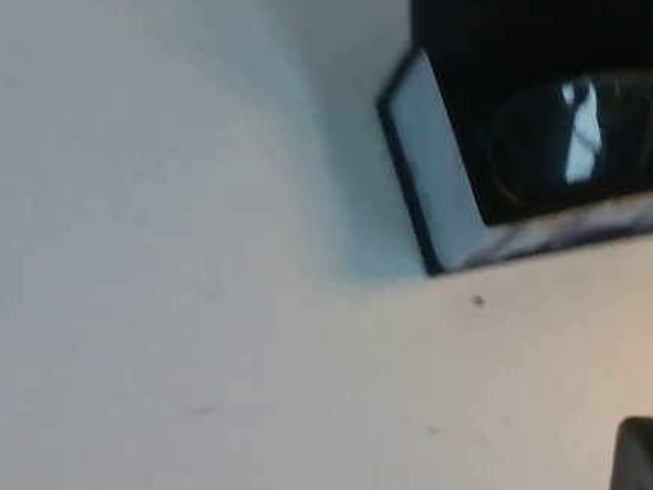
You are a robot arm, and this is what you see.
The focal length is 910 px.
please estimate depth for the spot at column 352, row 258 30.7 centimeters
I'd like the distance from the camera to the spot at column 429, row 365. 29.7 centimeters
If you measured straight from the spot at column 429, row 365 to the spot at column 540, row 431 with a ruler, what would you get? 4.3 centimeters
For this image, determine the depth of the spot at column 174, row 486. 26.6 centimeters
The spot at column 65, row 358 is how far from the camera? 27.5 centimeters
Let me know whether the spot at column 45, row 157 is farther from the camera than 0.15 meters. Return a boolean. True
